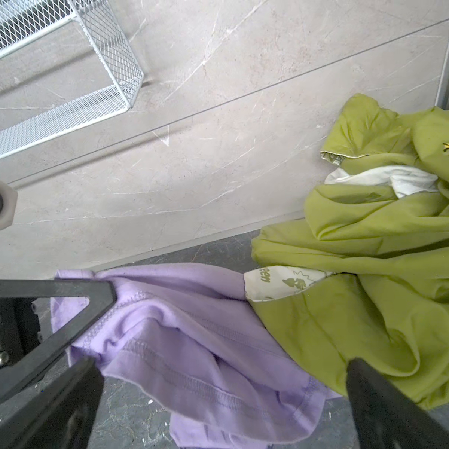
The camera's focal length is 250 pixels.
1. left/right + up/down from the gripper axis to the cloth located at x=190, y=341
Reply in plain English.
It's 22 mm left and 59 mm down in the gripper's frame.
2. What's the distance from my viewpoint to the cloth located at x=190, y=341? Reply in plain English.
The cloth located at x=190, y=341 sits about 175 mm away.
